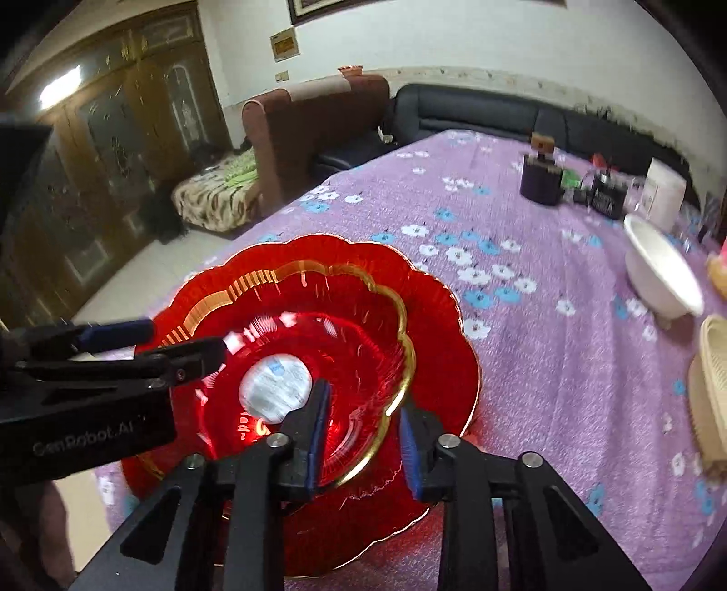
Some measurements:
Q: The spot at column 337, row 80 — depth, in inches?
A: Roughly 43.1 inches.
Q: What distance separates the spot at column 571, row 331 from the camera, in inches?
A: Roughly 6.4 inches.
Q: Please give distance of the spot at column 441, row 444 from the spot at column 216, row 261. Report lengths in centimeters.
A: Approximately 27.5 centimeters.
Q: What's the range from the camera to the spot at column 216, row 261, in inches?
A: 10.3 inches.
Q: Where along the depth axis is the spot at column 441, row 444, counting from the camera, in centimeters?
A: The spot at column 441, row 444 sits about 7.4 centimeters away.
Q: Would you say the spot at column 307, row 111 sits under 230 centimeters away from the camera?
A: yes
